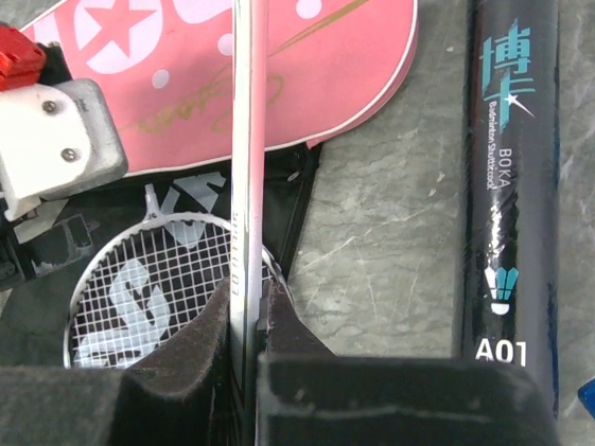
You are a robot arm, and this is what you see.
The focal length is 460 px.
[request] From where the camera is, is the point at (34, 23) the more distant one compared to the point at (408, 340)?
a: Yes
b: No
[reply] a
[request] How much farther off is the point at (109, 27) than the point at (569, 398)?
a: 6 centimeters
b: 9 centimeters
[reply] b
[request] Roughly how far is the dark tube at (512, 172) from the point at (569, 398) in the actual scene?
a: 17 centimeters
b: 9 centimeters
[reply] a
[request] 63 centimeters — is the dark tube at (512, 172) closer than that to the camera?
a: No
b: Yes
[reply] b
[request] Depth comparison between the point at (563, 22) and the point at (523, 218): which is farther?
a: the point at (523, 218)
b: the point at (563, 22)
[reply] b
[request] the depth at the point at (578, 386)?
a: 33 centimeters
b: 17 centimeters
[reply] a
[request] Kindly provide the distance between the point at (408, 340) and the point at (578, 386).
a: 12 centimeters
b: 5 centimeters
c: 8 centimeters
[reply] a
